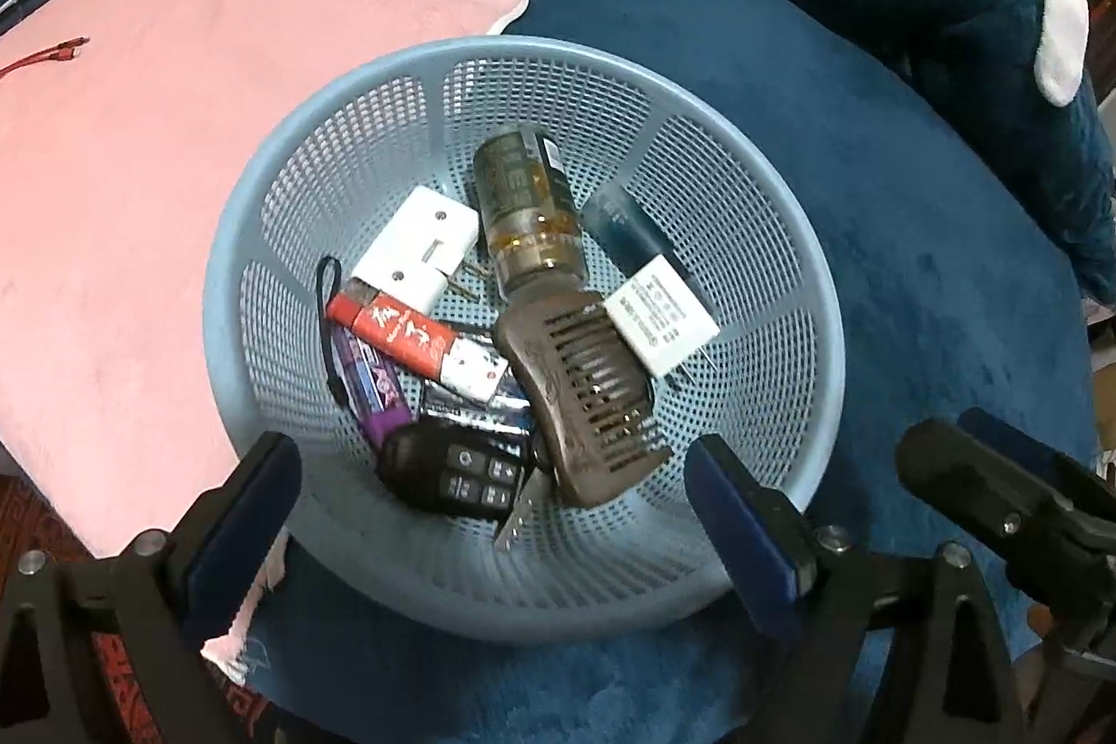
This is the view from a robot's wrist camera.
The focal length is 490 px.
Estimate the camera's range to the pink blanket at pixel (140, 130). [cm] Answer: Somewhere near 24.1 cm.
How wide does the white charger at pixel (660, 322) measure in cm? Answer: I'd put it at 3.9 cm.
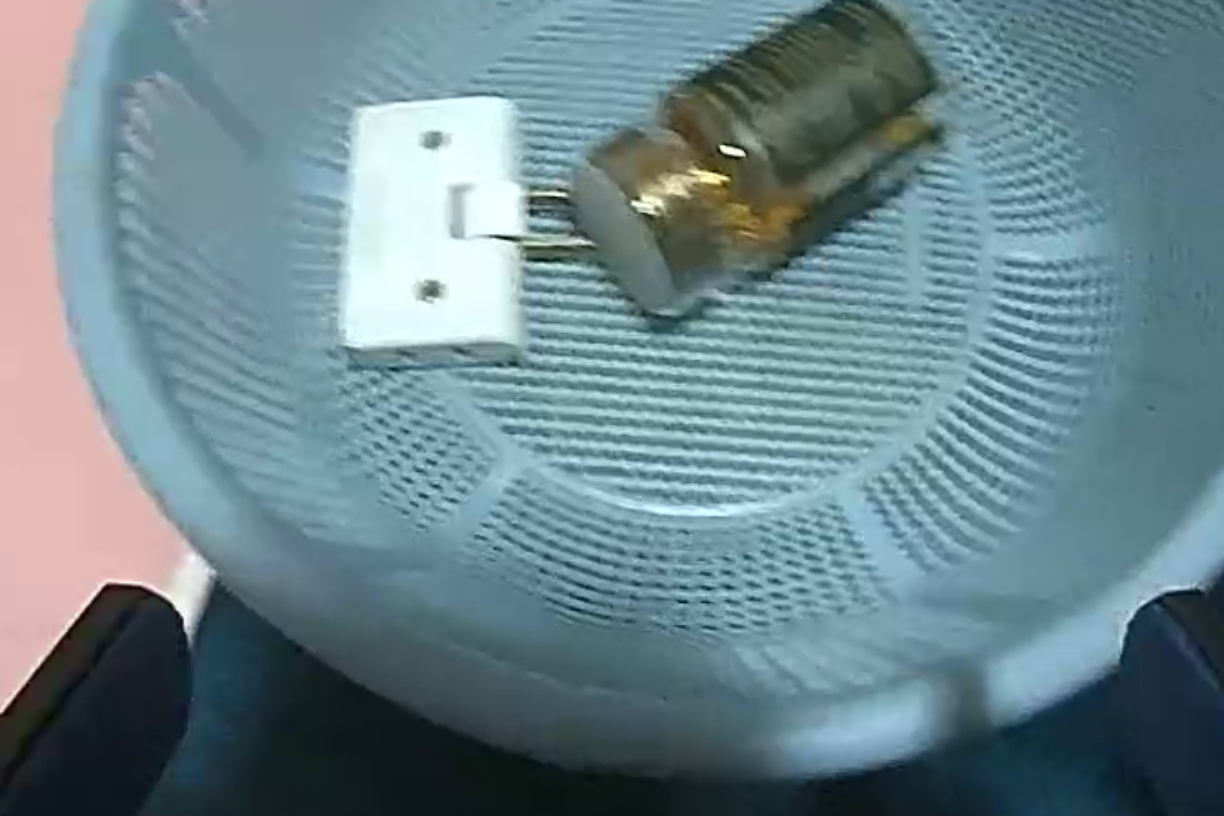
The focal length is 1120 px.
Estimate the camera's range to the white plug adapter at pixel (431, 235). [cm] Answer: Somewhere near 24.8 cm.
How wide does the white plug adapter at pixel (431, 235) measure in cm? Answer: I'd put it at 4.2 cm.
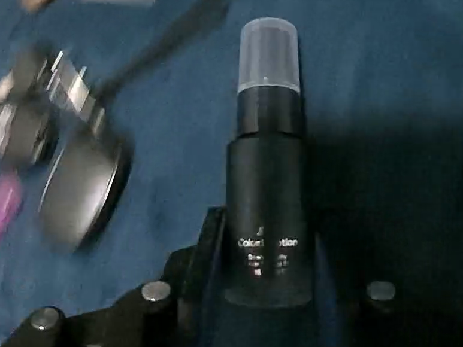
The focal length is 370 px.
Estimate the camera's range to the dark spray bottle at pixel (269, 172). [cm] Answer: Somewhere near 10.4 cm.
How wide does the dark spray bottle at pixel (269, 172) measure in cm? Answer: I'd put it at 2.4 cm.
